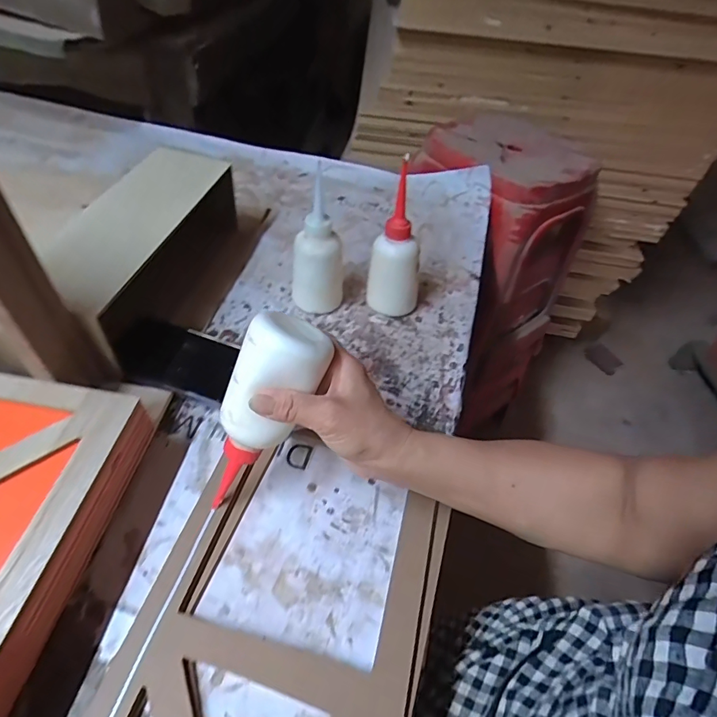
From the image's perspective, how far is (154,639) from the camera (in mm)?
314

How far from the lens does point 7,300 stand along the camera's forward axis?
0.317m

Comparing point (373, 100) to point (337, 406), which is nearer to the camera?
point (337, 406)

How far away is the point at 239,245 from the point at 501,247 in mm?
429

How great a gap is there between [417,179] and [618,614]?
0.676 meters

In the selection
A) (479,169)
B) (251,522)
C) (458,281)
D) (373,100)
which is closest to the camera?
(251,522)

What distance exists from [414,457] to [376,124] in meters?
0.936

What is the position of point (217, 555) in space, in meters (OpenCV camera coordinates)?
(-0.113, 0.158, 0.364)

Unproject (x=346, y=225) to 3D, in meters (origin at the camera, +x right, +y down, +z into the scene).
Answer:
(-0.019, -0.206, 0.699)

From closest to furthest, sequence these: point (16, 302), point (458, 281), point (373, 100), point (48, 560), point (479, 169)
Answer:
point (48, 560) → point (16, 302) → point (458, 281) → point (479, 169) → point (373, 100)

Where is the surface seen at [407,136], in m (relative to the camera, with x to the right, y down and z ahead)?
(0.114, -0.521, 1.059)

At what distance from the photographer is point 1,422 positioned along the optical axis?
1.158 feet

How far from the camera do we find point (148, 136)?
33.10 inches

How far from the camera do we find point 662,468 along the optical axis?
324 millimetres

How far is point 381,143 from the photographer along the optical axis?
3.509ft

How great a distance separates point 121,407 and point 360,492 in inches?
8.49

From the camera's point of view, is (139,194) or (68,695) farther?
(139,194)

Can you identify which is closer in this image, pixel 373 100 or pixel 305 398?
pixel 305 398

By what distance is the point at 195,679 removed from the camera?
0.306 metres

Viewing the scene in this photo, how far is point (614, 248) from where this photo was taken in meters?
1.209

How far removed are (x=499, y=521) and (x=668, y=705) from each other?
17.0 cm

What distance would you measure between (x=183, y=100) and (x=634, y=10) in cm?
89.5

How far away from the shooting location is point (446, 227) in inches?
28.58
